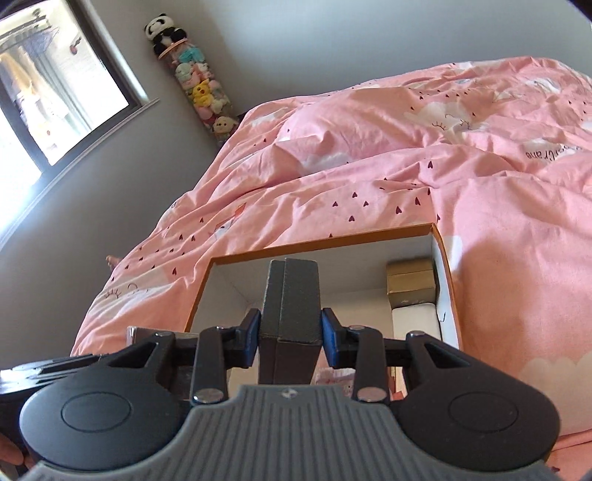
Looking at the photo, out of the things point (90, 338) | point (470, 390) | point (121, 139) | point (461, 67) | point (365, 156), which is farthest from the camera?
point (121, 139)

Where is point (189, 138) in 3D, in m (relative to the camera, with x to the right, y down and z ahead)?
(-0.769, -0.833, 1.883)

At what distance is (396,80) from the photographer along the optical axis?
854 mm

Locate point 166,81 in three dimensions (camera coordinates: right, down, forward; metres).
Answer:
(-0.937, -1.265, 1.658)

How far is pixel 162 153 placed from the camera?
5.475 ft

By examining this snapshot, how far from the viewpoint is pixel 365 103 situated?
584mm

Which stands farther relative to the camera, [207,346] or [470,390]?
[207,346]

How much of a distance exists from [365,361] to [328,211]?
415 millimetres

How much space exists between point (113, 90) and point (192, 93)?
0.613 metres

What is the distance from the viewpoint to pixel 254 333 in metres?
0.116

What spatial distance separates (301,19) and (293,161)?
150.6cm

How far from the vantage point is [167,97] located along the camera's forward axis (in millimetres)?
1678

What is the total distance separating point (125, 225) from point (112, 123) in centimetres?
69.9

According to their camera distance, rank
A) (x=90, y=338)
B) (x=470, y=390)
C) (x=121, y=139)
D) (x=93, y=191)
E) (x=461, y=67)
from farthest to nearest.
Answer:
(x=121, y=139) → (x=93, y=191) → (x=461, y=67) → (x=90, y=338) → (x=470, y=390)

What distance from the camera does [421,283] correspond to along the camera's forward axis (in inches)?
11.77

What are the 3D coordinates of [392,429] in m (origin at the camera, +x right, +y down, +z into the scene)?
(0.020, 0.035, 0.043)

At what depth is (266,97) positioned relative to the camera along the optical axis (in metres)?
1.917

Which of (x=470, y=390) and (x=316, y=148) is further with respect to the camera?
(x=316, y=148)

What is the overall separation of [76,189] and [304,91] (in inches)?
65.10

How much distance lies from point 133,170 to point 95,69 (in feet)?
2.919

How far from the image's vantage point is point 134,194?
147.9cm

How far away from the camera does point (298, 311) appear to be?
131 millimetres

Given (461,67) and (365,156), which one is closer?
(365,156)
